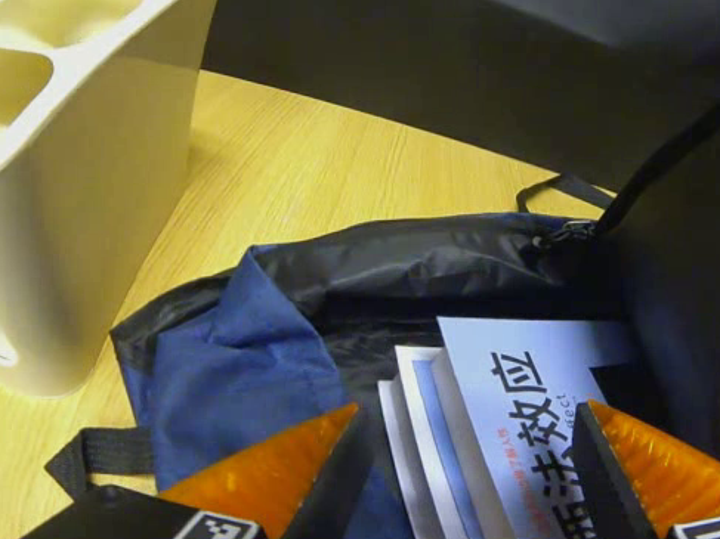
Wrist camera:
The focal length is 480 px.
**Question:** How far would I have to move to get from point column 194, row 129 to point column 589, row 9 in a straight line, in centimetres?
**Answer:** 39 centimeters

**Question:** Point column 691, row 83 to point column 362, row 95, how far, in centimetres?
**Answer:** 36 centimeters

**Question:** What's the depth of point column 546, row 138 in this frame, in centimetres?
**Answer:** 47 centimeters

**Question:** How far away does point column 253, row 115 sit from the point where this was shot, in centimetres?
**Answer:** 43 centimeters

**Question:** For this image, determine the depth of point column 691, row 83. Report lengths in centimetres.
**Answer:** 36 centimeters

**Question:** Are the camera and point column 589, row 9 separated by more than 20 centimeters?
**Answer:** yes

